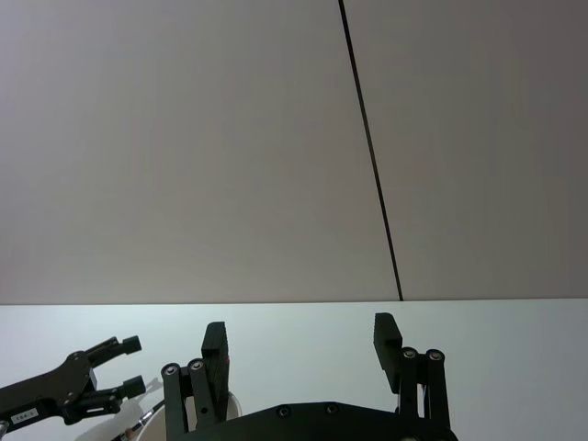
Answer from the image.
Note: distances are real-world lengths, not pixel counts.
Going straight from the spot at column 54, row 353 to the spot at column 130, row 333 covers 15 cm.
The straight-line distance between the spot at column 99, row 47 and the spot at column 147, row 29 is 8 cm.
Between the spot at column 432, row 84 and the spot at column 99, row 47, the one that lies farther from the camera is the spot at column 99, row 47.
In camera coordinates, the spot at column 130, row 333 has a depth of 63 cm.
Looking through the camera, the spot at column 502, row 354 is about 39 cm away.
In this photo, of the spot at column 147, row 29 and the spot at column 54, row 353, the one closer to the camera is the spot at column 147, row 29.
The camera is separated from the spot at column 194, row 106 by 44 cm.
